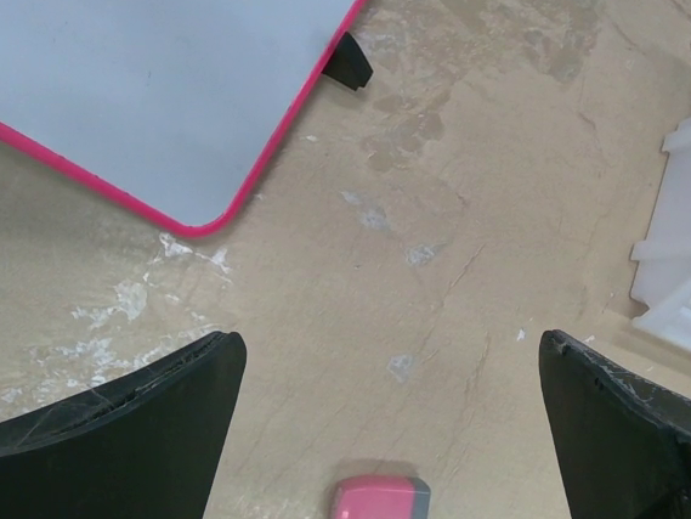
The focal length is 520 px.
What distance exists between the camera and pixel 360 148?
12.72 inches

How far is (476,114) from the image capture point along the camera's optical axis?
0.340 metres

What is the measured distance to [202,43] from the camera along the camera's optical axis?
245 millimetres

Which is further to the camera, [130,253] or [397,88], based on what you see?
[397,88]

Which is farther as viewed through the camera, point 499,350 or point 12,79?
point 499,350

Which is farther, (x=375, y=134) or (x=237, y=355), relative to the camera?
(x=375, y=134)

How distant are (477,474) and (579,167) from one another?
0.220m

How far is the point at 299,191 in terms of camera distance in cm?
31.5

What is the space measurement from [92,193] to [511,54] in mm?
276

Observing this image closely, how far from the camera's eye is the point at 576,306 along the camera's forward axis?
34.3cm

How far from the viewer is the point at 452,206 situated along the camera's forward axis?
1.088ft

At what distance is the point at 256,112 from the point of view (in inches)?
10.99

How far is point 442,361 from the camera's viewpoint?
1.059 ft

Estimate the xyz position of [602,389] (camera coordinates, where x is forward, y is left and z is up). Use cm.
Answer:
(9.4, -4.9, -2.5)

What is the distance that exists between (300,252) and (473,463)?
170 mm

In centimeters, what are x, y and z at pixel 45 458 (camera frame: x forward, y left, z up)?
(7.4, 3.9, -2.6)

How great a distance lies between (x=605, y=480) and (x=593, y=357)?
0.026 metres
